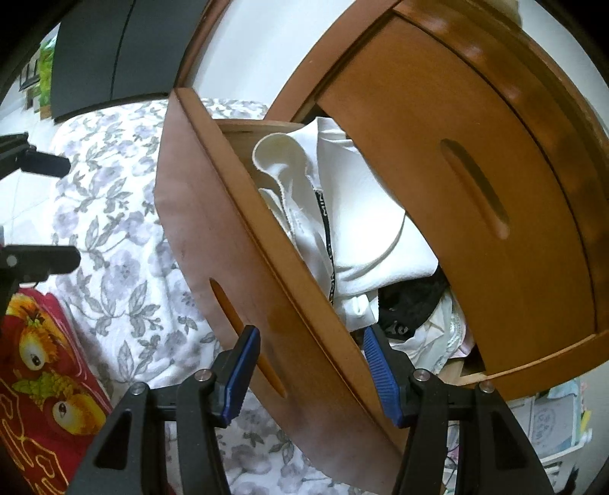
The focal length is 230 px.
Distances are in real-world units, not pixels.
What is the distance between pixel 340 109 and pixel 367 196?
4.33 inches

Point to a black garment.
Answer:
(411, 305)

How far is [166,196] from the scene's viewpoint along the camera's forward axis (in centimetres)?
18.2

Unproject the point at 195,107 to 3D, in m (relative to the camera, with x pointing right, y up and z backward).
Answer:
(-0.075, 0.108, -0.115)

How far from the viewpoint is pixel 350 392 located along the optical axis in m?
0.091

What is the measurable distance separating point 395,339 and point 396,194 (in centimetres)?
13.5

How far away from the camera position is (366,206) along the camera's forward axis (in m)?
0.188

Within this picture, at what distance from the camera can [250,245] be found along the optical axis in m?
0.104

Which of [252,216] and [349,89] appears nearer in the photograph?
[252,216]

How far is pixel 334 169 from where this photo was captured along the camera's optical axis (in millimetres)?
190

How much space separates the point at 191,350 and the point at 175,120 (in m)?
0.288

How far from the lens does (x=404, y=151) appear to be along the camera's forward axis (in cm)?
18.5

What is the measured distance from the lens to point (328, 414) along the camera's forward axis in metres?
0.113

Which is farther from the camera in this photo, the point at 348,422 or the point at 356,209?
the point at 356,209

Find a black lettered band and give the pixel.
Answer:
(328, 248)

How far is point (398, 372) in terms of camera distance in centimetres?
7.6

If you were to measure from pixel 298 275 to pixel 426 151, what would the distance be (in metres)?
0.169

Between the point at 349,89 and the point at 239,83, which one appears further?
the point at 239,83

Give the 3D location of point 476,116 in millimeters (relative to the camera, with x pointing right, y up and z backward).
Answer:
(141, 127, -125)
